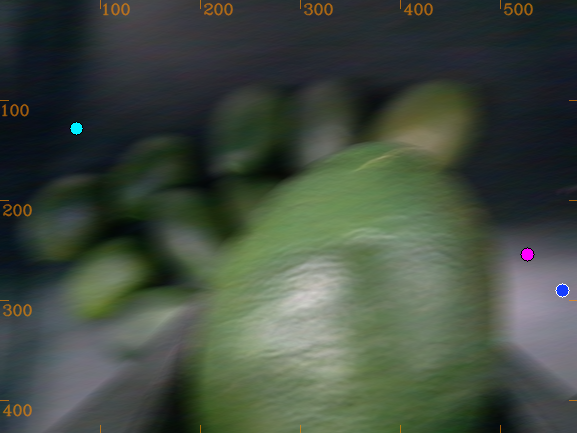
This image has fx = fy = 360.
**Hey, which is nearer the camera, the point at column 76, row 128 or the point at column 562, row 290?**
the point at column 562, row 290

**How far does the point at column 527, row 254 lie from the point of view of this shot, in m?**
around 0.248 m

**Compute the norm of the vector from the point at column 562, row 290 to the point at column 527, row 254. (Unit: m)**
around 0.030 m

